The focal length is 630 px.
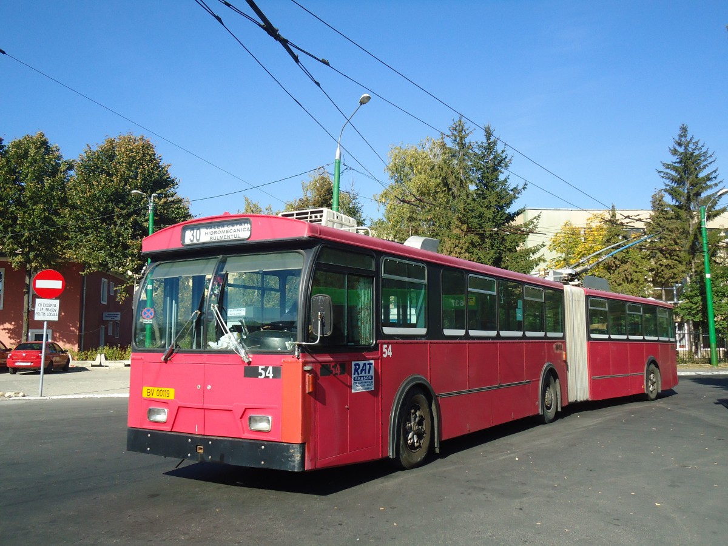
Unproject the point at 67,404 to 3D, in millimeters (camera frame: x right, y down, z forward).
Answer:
(-7749, 3434, 16438)

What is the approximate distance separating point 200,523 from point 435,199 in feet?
138

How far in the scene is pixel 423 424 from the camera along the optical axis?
836 cm

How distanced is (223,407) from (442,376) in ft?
11.4

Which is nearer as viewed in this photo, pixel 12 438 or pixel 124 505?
pixel 124 505

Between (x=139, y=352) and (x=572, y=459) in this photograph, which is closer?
(x=139, y=352)

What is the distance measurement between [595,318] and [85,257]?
2972 cm

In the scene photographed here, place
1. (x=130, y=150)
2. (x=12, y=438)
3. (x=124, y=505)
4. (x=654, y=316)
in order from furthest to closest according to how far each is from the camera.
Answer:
(x=130, y=150) > (x=654, y=316) > (x=12, y=438) > (x=124, y=505)

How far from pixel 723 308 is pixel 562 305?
27.8m

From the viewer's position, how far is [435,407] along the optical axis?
8570mm

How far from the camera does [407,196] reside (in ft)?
155

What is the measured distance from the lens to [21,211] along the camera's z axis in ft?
113

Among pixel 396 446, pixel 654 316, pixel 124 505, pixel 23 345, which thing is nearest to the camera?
pixel 124 505

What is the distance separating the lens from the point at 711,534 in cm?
558

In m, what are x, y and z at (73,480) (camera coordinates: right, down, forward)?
(-3.40, 2.42, 7.34)

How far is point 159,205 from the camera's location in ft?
125

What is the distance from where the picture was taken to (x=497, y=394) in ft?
34.7

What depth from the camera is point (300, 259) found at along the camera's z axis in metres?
6.56

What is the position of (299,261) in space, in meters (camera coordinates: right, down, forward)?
(-0.67, -0.12, 6.55)

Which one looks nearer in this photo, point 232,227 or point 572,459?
point 232,227

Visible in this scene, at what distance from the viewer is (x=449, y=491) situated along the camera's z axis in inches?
273

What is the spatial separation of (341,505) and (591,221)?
163 feet

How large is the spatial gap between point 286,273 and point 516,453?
494cm
